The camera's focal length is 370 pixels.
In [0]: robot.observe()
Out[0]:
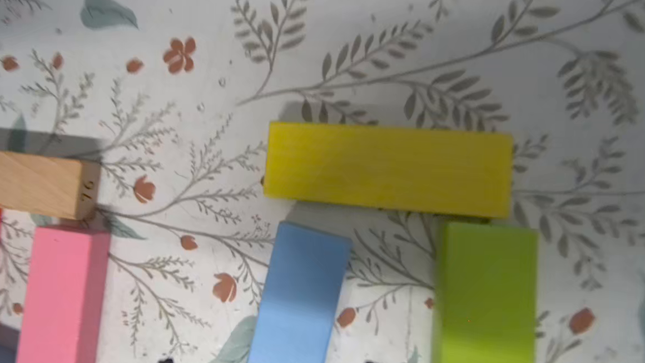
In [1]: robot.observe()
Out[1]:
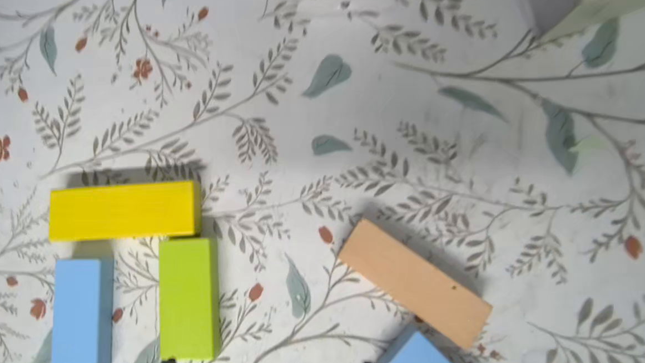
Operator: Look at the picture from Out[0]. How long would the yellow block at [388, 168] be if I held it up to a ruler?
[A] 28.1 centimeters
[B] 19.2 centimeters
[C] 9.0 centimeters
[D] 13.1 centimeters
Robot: [C]
